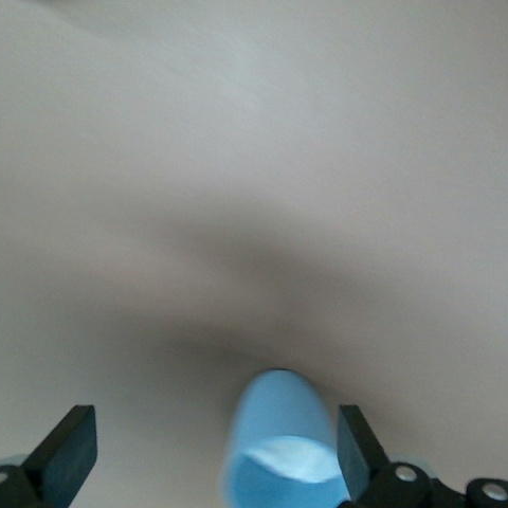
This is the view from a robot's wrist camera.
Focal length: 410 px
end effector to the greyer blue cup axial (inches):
4.9
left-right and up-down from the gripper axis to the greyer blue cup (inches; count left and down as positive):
[-1.9, 3.5]
